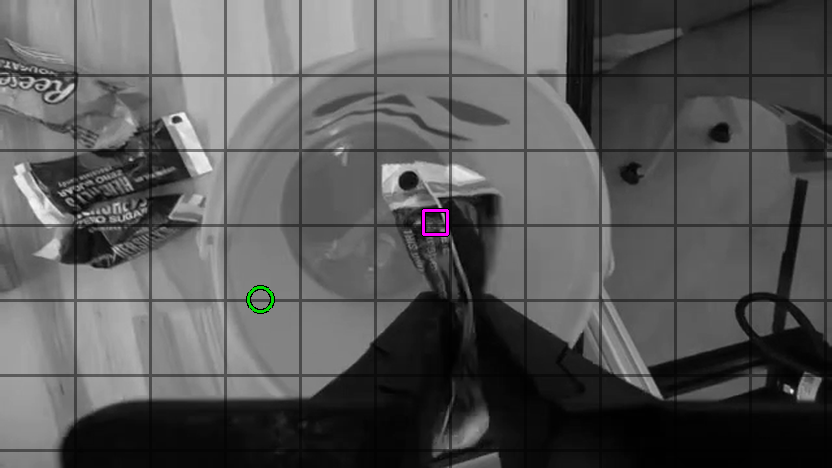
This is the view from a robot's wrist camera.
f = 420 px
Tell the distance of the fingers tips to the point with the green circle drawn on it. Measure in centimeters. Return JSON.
{"answer_cm": 8}
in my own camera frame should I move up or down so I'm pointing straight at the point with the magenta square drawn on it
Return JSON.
{"answer": "up"}
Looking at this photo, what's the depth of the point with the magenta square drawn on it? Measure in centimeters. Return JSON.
{"answer_cm": 10}
